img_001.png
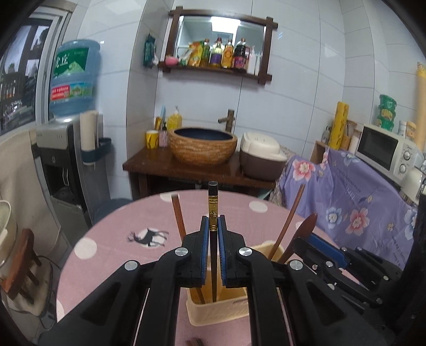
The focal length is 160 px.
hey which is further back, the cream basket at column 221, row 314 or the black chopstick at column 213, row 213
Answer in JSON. {"estimate": "cream basket"}
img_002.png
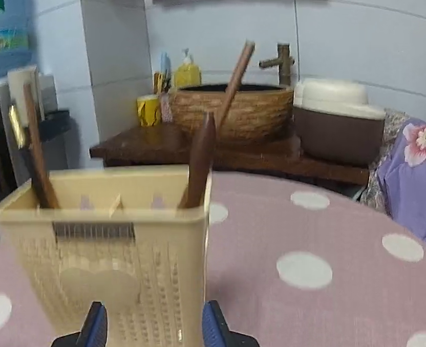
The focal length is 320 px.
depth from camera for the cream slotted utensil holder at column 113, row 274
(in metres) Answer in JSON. {"estimate_m": 0.179}
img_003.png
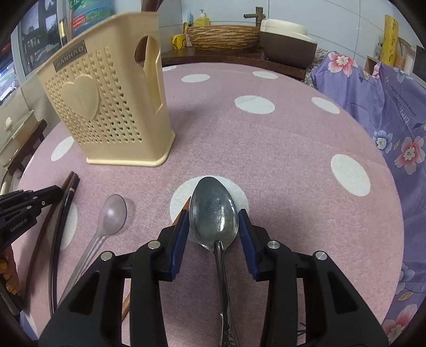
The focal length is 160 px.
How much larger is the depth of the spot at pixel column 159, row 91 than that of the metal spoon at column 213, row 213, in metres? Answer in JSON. {"estimate_m": 0.027}
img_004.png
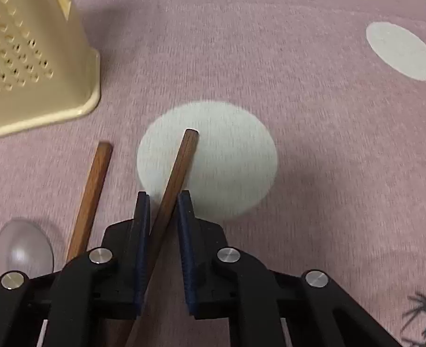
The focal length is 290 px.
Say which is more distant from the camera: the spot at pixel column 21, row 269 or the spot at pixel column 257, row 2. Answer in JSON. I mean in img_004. {"estimate": "spot at pixel column 257, row 2"}
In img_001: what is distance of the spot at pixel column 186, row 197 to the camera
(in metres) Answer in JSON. {"estimate_m": 0.565}
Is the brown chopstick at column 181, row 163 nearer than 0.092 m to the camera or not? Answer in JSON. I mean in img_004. {"estimate": false}
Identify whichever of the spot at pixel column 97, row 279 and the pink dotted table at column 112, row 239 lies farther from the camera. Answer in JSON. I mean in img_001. {"estimate": "pink dotted table at column 112, row 239"}
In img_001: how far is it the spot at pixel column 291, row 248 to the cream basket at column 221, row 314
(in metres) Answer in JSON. {"estimate_m": 0.143}
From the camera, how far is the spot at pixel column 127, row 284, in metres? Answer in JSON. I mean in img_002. {"estimate_m": 0.182}
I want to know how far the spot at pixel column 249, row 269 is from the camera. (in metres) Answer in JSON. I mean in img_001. {"estimate_m": 0.068}
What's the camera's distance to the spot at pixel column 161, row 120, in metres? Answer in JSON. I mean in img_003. {"estimate_m": 0.162}
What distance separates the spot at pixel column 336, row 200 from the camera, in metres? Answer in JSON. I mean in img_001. {"estimate_m": 0.794}
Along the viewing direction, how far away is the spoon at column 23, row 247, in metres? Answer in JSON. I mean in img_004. {"estimate_m": 0.117}
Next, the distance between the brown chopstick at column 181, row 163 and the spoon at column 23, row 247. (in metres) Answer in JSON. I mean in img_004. {"estimate_m": 0.091}
